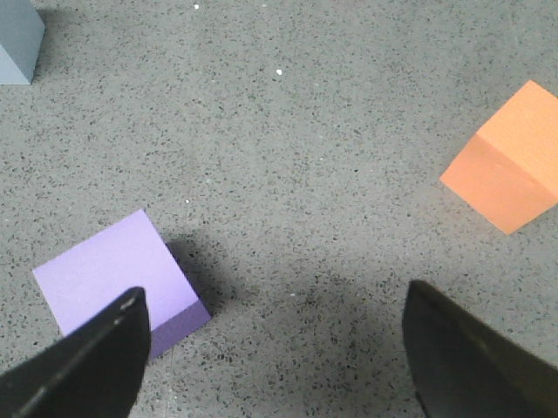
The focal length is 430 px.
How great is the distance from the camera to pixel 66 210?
0.293 metres

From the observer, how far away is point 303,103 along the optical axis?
0.336 m

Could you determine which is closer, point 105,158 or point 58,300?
point 58,300

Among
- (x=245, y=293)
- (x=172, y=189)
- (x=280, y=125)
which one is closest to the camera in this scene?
(x=245, y=293)

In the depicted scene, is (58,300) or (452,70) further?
(452,70)

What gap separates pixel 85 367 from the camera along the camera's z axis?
8.0cm

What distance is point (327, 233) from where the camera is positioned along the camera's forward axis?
11.54 inches

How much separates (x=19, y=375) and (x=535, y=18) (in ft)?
1.484

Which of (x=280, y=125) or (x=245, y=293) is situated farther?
(x=280, y=125)

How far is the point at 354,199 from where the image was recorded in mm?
304

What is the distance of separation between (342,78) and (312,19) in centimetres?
6.6

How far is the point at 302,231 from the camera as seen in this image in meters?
0.293

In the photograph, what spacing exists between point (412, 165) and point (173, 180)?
174 mm

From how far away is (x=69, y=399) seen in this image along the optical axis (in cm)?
7.3

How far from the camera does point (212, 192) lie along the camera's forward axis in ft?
0.992

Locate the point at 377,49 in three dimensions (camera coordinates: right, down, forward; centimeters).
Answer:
(8.4, -12.5, 36.0)

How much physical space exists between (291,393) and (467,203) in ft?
0.576

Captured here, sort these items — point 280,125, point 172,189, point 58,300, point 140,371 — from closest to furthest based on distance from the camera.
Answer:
point 140,371
point 58,300
point 172,189
point 280,125

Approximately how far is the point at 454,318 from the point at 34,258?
0.269 meters

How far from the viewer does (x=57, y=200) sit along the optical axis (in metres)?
0.296

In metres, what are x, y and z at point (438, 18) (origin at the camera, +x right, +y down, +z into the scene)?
(0.141, -0.157, 0.377)

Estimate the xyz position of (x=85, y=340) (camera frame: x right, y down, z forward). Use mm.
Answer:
(-38, 28, 86)

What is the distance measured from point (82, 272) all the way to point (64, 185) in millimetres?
108
